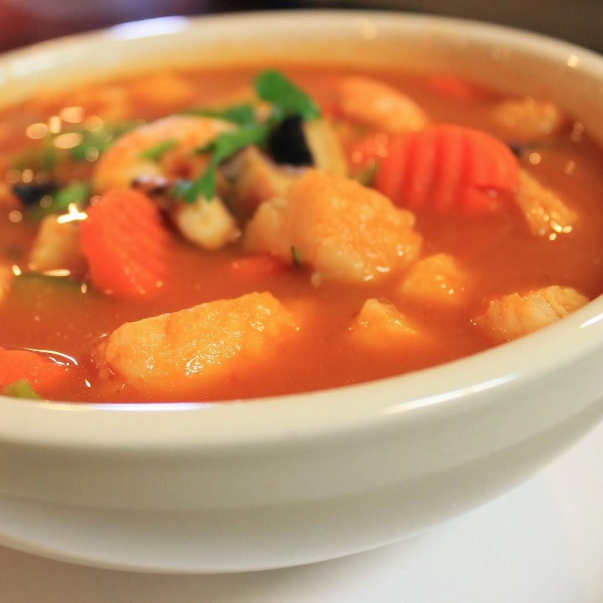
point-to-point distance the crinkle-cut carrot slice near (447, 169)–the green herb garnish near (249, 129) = 0.047 meters
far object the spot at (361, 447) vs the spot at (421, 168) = The spot at (421, 168)
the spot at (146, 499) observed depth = 0.203 meters
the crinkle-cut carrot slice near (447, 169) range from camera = 0.286 meters
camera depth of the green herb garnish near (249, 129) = 0.301 meters
